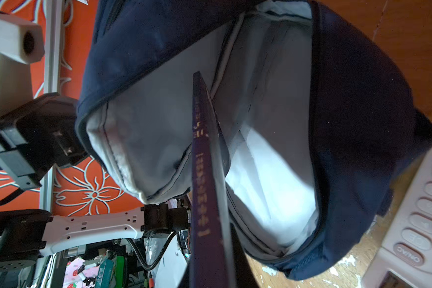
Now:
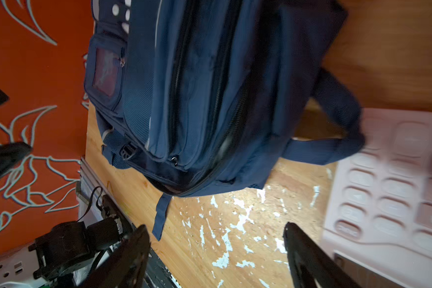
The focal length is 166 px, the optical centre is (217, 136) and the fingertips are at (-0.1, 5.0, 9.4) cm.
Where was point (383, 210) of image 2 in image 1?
out of view
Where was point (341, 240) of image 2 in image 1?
[398, 261]
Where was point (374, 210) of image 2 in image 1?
out of view
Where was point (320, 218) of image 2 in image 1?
[377, 243]
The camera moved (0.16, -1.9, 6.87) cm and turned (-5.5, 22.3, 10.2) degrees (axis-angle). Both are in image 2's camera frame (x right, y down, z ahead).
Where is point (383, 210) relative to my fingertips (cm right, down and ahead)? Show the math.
Same point in image 1: out of view, so can't triangulate
Depth ≈ 12.6 cm
Right of the camera ≈ 12.6 cm
Down from the camera ≈ 5.3 cm
From the fingertips = (right, down, depth) − fingertips = (12.6, 5.3, 12.6) − (-0.1, 5.0, 9.4) = (12.7, 0.3, 3.2) cm
Would the fingertips close on that exact spot? no
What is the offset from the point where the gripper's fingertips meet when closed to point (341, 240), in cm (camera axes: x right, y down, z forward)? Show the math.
Same point in image 1: (398, 261)
Lens distortion: small
With the camera's turn undone = (398, 261) rotated by (5.5, -22.3, -10.2) degrees = (302, 191)
Shift in y = 191 − 240 = -49 px
Pixels from centre = 191 − 136 = 55 px
Depth = (focal length × move down − pixels from centre × move ahead) / shift = (166 × (-1.9) − 55 × 6.87) / (-49) = (-315.4 − 377.85) / (-49) = -693.25 / (-49) = 14.1 cm
Right of the camera ≈ 10.5 cm
Down from the camera ≈ 8.2 cm
From the fingertips = (right, down, depth) − fingertips = (10.5, 8.2, 14.1) − (-0.1, 5.0, 9.4) = (10.6, 3.2, 4.7) cm
Would the fingertips close on that exact spot? no
